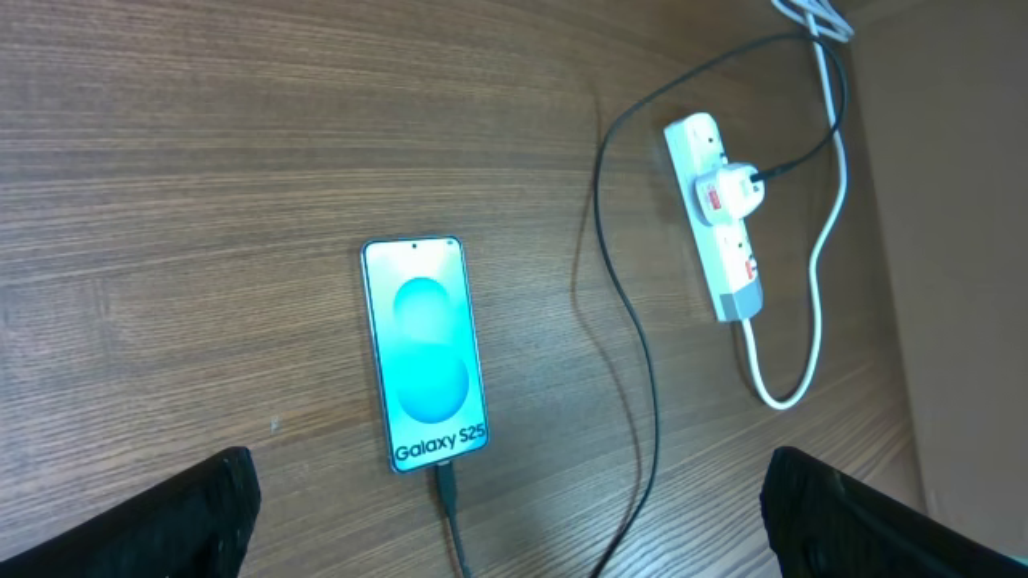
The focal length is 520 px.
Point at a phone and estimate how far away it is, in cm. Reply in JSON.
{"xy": [415, 270], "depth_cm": 33.6}
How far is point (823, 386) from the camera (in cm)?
62.8
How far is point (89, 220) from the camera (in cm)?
25.2
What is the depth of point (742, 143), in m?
0.581
